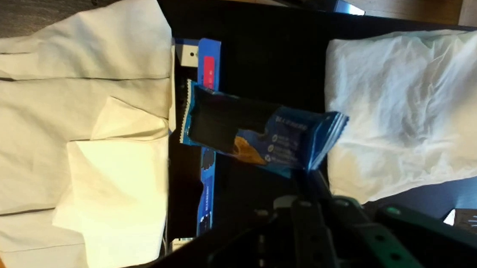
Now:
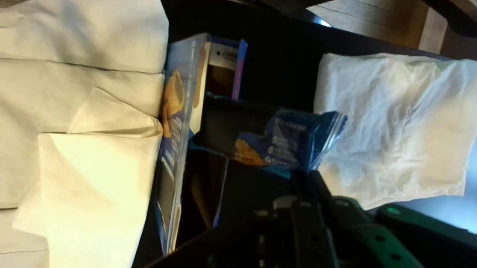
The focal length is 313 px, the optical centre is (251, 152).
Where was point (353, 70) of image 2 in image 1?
[363, 53]
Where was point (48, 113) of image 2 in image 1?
[72, 123]
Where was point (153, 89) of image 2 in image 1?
[162, 93]
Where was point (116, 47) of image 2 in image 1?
[126, 58]
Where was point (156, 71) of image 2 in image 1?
[163, 76]
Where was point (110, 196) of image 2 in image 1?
[132, 194]
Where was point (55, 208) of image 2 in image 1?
[86, 207]
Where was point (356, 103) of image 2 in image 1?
[370, 86]
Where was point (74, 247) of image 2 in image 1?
[106, 240]
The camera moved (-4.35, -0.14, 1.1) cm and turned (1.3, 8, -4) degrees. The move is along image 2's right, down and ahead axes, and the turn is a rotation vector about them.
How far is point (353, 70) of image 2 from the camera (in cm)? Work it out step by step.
In image 1: (363, 53)
Lens distortion: small
With the camera's turn undone = (363, 53) rotated by (-1.3, -8, 4) degrees = (321, 71)
Shift in x = 321 - 353 = -32 px
Pixels from centre = 321 - 251 = 70 px
Depth = (focal length * move right - pixels from centre * move ahead) / shift = (313 * (-4.35) - 70 * 1.1) / (-32) = (-1361.55 - 77) / (-32) = -1438.55 / (-32) = 45.0 cm
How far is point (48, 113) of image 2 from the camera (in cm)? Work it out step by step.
In image 1: (72, 123)
Lens distortion: small
With the camera's turn undone = (72, 123) rotated by (-1.3, -8, 4) degrees = (12, 112)
Shift in x = 12 - 48 = -36 px
Pixels from centre = 12 - 251 = -239 px
Depth = (focal length * move right - pixels from centre * move ahead) / shift = (313 * (-4.35) - (-239) * 1.1) / (-36) = (-1361.55 - (-262.9)) / (-36) = -1098.65 / (-36) = 30.5 cm
